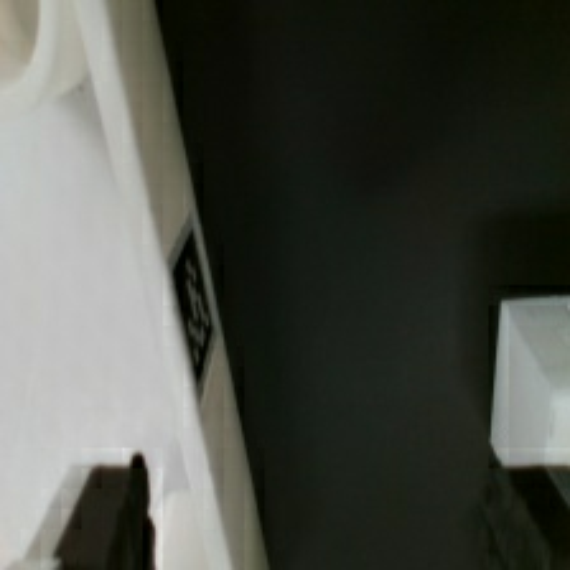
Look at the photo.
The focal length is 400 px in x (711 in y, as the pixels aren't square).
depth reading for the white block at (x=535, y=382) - 11 cm
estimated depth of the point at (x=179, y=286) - 11 cm
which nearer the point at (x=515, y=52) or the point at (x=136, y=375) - the point at (x=515, y=52)
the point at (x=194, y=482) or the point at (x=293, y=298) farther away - the point at (x=293, y=298)
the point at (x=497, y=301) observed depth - 13 cm
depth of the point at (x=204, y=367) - 12 cm
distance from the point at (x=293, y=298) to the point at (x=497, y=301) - 7 cm
